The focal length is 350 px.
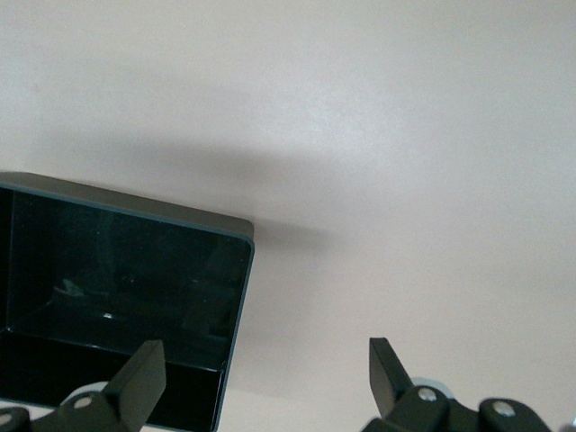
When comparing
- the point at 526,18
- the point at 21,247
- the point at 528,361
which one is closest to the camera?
the point at 526,18

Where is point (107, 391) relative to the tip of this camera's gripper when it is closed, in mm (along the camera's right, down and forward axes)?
(-49, -3, -51)

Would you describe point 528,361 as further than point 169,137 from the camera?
Yes

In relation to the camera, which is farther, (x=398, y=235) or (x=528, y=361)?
(x=528, y=361)

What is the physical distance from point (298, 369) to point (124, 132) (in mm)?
381

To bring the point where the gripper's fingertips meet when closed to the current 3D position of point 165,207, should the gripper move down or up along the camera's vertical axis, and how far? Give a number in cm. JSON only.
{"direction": "up", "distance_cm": 7.1}

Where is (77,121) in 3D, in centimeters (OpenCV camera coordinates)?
(-25.2, -11.4, 41.0)

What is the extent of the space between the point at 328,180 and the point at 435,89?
0.530 feet

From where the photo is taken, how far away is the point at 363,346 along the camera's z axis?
0.473 m

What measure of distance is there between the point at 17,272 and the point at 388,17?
1.767 ft

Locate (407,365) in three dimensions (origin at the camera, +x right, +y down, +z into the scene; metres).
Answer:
(0.162, 0.206, 0.480)

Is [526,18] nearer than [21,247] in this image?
Yes

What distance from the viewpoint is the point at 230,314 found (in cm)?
45.0

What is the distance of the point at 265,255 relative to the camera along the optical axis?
0.446 metres

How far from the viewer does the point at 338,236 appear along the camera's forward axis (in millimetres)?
439

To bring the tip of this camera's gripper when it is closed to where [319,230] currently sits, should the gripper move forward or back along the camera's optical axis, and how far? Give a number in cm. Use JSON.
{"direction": "forward", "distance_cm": 27.4}

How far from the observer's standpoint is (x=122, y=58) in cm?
39.5

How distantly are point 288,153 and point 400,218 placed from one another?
160mm

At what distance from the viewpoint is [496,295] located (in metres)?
0.456

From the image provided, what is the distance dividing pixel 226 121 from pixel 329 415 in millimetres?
427

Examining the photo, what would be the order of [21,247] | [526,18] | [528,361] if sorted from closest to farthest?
[526,18] → [21,247] → [528,361]

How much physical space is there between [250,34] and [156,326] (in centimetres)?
37.7

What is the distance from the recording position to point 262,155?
16.46 inches

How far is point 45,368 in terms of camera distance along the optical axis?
1.313 feet

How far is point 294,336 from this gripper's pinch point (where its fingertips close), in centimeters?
32.3

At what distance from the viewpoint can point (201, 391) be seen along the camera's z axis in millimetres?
426

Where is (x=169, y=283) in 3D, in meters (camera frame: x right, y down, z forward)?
(-0.153, 0.083, 0.440)
